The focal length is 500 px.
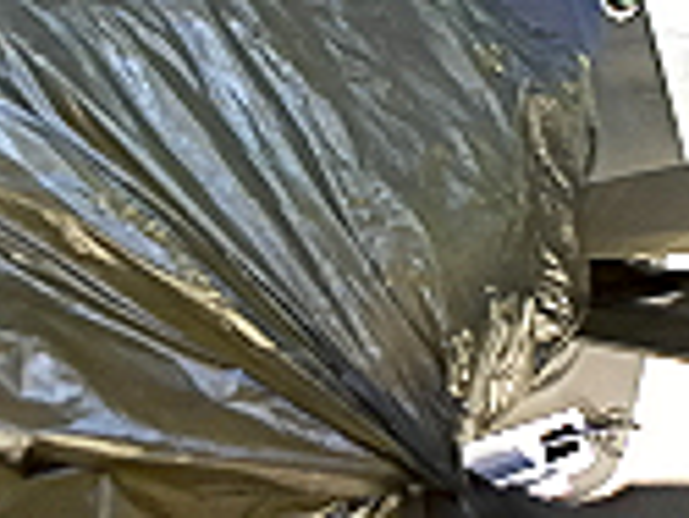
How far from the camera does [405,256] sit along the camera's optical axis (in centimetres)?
13.6

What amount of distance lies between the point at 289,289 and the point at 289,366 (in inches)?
0.77

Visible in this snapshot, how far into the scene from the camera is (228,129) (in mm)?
137

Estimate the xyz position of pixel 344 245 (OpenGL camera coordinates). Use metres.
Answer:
(0.000, 0.004, -0.134)

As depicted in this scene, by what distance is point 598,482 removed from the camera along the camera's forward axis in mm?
487

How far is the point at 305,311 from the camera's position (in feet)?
0.42

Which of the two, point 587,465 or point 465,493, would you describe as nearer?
point 465,493

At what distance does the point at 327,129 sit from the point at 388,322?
2.24 inches

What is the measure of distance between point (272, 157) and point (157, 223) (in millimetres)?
35

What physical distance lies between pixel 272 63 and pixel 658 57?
0.58m

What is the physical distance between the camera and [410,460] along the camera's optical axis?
12.7cm

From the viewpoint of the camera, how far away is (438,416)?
13.3cm

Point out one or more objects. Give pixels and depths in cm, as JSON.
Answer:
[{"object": "white label", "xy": [531, 460], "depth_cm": 46.1}]

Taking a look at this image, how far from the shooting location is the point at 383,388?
12.8 cm

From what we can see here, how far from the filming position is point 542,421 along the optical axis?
1.535 feet

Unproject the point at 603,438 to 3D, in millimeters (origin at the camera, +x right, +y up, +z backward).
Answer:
(254, -176, -488)

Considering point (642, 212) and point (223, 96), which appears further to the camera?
point (642, 212)

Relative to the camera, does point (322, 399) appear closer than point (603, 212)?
Yes
